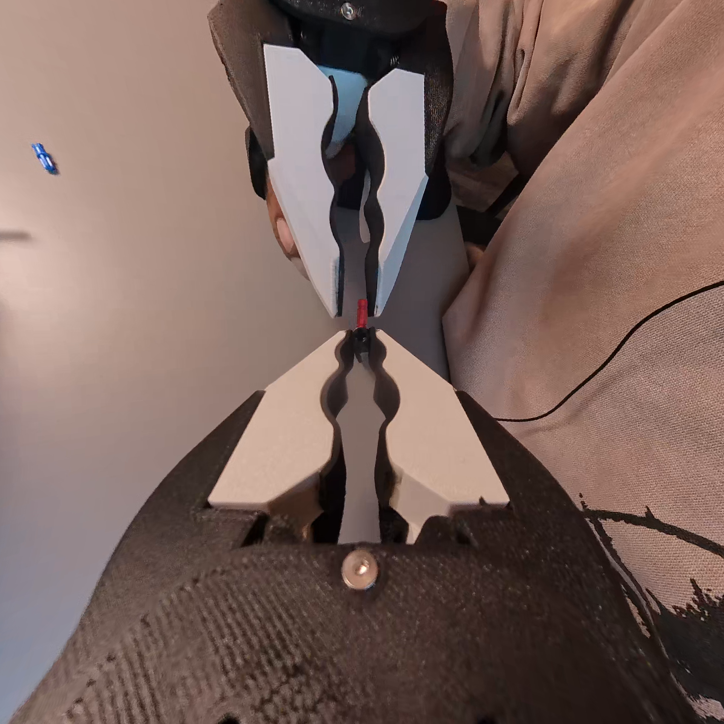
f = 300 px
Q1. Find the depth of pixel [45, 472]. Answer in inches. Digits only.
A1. 5.4

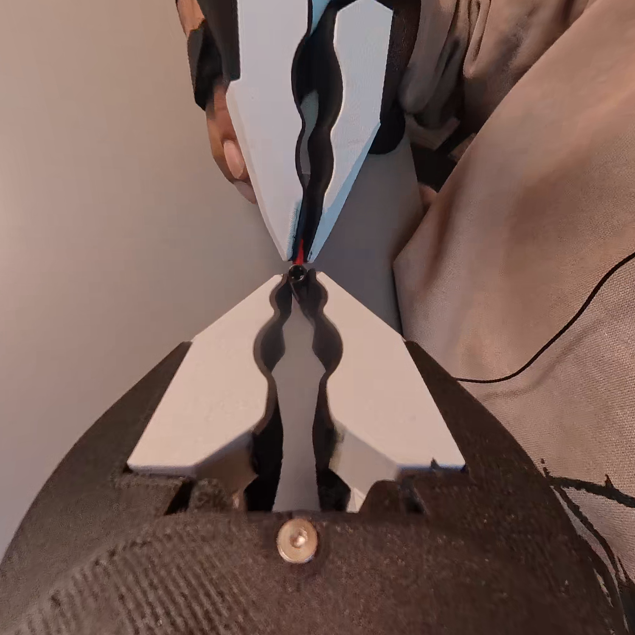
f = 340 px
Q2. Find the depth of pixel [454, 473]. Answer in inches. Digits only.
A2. 2.6

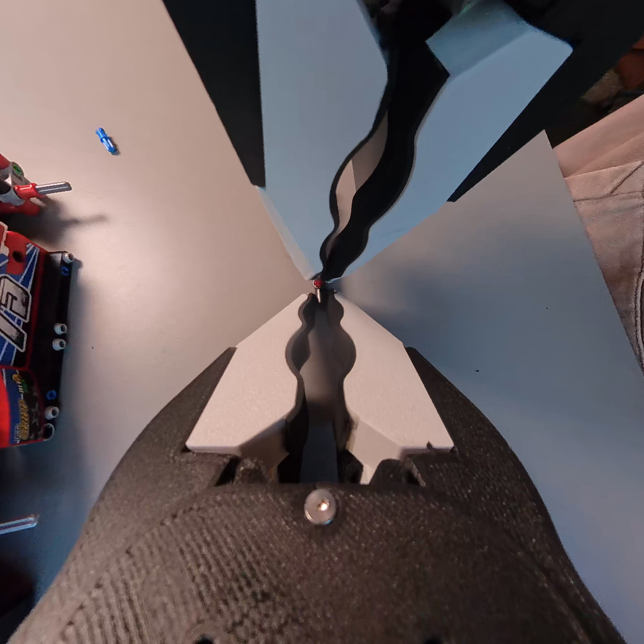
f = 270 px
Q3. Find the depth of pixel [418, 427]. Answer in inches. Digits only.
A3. 2.7

